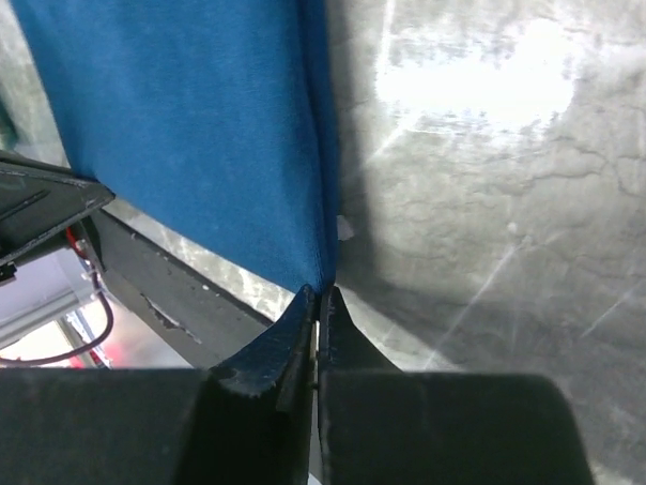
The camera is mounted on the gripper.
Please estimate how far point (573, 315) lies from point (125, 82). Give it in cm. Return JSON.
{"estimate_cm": 19.9}
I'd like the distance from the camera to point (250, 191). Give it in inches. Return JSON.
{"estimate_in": 6.1}
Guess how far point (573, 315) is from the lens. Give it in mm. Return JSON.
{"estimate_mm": 94}
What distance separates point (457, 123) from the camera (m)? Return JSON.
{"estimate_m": 0.093}
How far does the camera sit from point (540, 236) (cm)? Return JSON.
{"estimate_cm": 9.1}
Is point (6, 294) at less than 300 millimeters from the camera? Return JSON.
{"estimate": false}
